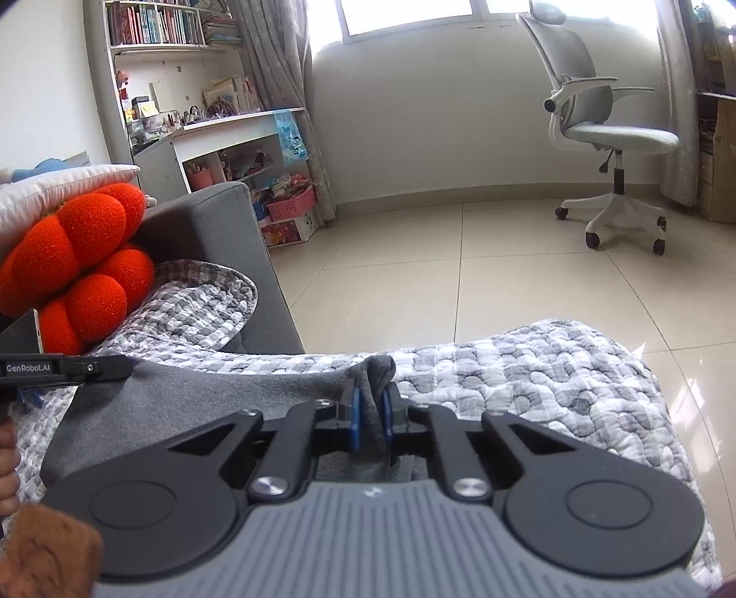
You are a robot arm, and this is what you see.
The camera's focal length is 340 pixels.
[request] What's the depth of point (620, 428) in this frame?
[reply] 148 millimetres.
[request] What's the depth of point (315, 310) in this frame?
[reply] 1202 millimetres.
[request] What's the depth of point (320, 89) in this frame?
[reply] 1689 millimetres.
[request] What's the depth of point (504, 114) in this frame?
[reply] 1524 millimetres.
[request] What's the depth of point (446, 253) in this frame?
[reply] 1349 millimetres.
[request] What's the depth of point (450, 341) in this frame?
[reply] 893 millimetres.
